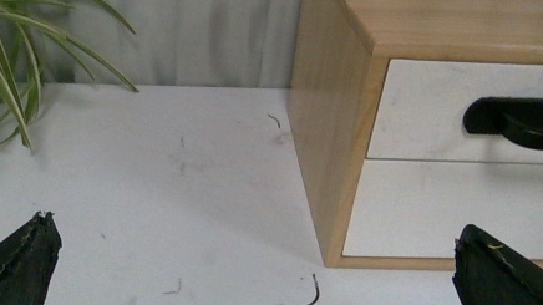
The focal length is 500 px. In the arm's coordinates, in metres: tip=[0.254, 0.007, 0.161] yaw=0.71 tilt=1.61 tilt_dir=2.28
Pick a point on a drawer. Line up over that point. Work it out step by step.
Drawer: at (429, 102)
Going straight down, the gripper lands: below the image
Error right in the image ≈ 0.148 m
Error up in the image ≈ 0.221 m
Image right, in the arm's axes = (cos(yaw), sin(yaw)) = (cos(0.71), sin(0.71)) = (0.758, 0.652)
Image up, in the arm's axes = (-sin(yaw), cos(yaw)) = (-0.652, 0.758)
Move = error right * image right + error up * image up = 0.148 * (0.758, 0.652) + 0.221 * (-0.652, 0.758) = (-0.032, 0.264) m
Target = tip + move = (0.254, 0.007) + (-0.032, 0.264) = (0.222, 0.271) m
Distance to move = sqrt((-0.032)^2 + 0.264^2) = 0.266 m
Lined up to begin with (within 0.02 m)? 0.266 >= 0.02, so no
